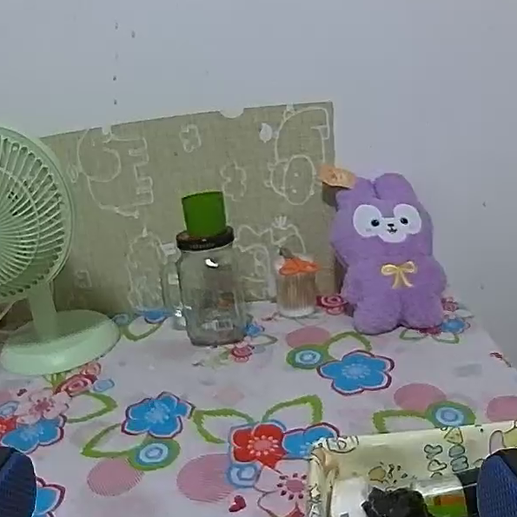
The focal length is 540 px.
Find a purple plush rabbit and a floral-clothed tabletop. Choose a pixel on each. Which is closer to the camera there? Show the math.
Purple plush rabbit: at (390, 257), depth: about 65.8 cm
Floral-clothed tabletop: at (173, 453), depth: about 48.2 cm
Compare the depths: 48.2 < 65.8
Closer to the camera: floral-clothed tabletop
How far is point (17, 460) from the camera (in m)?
0.101
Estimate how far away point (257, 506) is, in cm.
40.8
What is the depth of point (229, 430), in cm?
50.7
